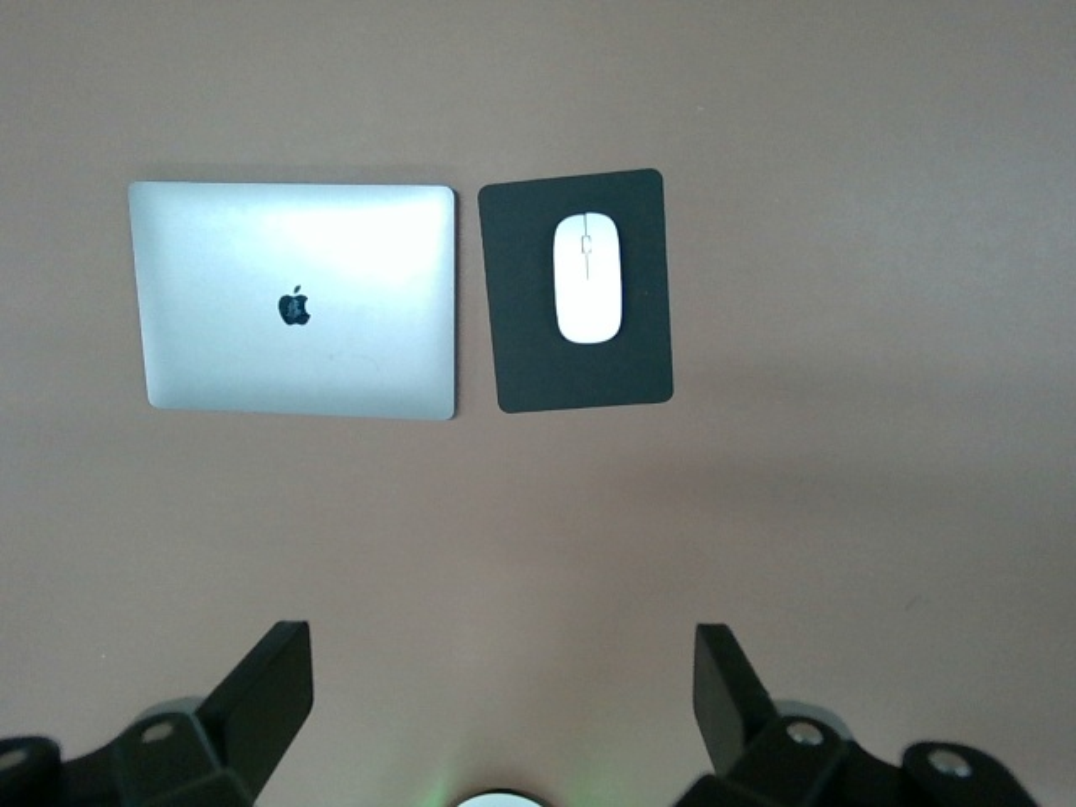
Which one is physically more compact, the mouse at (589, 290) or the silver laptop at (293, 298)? mouse
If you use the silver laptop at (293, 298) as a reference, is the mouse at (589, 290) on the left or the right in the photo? right
